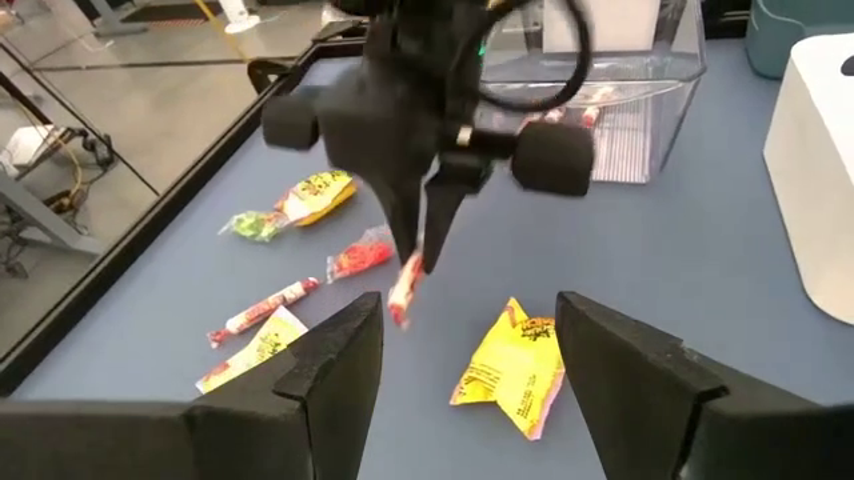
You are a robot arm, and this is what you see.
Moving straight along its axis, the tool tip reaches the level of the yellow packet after 4.4 in.
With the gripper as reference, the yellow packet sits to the right.
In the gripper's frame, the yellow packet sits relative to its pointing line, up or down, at 3.7 in down.
